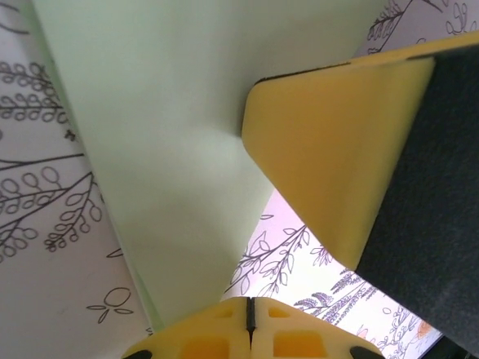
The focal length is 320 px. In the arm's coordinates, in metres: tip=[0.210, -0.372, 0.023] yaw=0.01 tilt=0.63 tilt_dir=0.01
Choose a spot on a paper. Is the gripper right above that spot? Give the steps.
Paper: pixel (157, 97)
Going straight down, the gripper lands at: (234, 296)
Error right in the image ≈ -0.018 m
Error up in the image ≈ 0.062 m
Image right, in the arm's axes = (cos(yaw), sin(yaw)) = (cos(0.01), sin(0.01)) = (1.000, 0.010)
Image up, in the arm's axes = (-sin(yaw), cos(yaw)) = (-0.010, 1.000)
Move = error right × image right + error up × image up = -0.018 × (1.000, 0.010) + 0.062 × (-0.010, 1.000) = (-0.019, 0.062) m
Goal = tip + move = (0.210, -0.372) + (-0.019, 0.062) = (0.191, -0.310) m
Distance to move = √((-0.019)² + 0.062²) = 0.065 m
Lined up (within 0.02 m)? 0.065 ≥ 0.02, so no
